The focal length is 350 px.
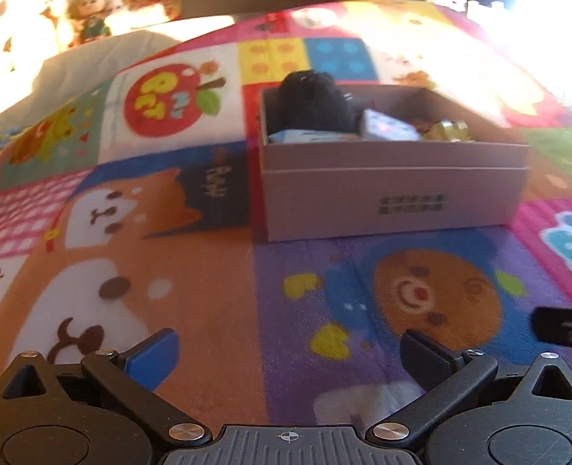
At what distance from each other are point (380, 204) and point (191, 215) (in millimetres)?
149

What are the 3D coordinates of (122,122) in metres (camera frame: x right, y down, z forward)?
(-0.226, -0.154, 0.429)

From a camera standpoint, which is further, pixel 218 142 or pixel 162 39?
pixel 162 39

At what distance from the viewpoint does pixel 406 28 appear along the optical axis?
0.51 meters

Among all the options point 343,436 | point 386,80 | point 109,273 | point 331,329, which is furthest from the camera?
point 386,80

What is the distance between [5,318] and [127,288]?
0.10 m

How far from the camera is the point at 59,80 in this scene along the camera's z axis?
115.8 centimetres

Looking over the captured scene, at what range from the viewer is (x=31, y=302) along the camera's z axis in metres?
0.20

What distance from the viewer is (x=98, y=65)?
1.17 m

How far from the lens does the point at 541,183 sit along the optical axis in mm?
310

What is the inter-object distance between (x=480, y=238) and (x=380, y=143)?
0.365 feet

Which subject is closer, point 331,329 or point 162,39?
point 331,329

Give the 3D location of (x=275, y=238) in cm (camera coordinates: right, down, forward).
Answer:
(-0.7, 0.4, 23.7)

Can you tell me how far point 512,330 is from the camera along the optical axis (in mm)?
161

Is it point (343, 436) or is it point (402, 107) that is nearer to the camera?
point (343, 436)

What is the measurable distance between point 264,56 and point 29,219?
1.268 ft

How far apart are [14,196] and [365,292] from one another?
478mm

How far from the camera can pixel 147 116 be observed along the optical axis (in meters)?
0.43

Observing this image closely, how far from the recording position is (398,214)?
0.23 m

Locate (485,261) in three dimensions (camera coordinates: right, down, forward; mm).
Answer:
(138, 19, 211)

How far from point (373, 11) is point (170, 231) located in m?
0.55

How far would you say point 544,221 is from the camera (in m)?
0.25

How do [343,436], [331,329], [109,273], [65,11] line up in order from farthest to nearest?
[65,11] → [109,273] → [331,329] → [343,436]
